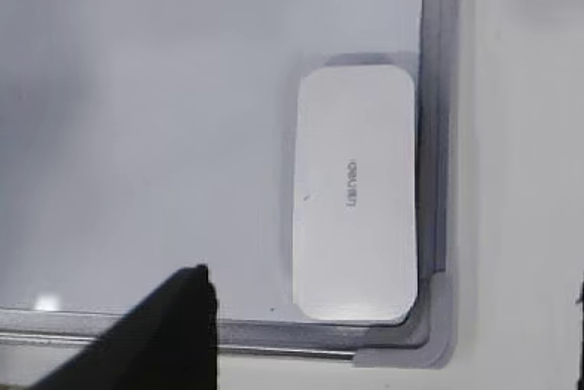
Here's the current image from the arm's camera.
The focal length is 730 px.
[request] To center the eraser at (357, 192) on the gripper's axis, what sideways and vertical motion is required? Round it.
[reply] Left 0.02 metres; down 0.10 metres.
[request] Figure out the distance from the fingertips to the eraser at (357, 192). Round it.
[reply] ~0.26 metres.
